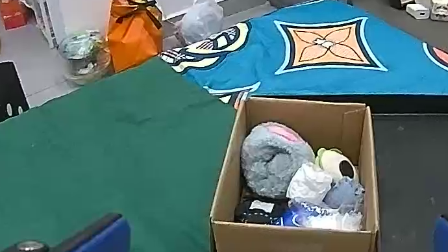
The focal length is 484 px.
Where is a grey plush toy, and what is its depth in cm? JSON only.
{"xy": [274, 160], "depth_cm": 53.0}
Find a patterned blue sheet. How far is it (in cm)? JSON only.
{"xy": [322, 52], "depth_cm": 85.3}
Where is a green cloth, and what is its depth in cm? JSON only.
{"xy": [30, 163], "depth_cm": 63.8}
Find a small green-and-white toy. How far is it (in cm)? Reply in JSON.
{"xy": [334, 161], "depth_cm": 54.4}
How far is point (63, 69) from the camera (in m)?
1.674
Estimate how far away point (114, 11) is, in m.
1.554
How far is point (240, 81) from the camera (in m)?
0.792
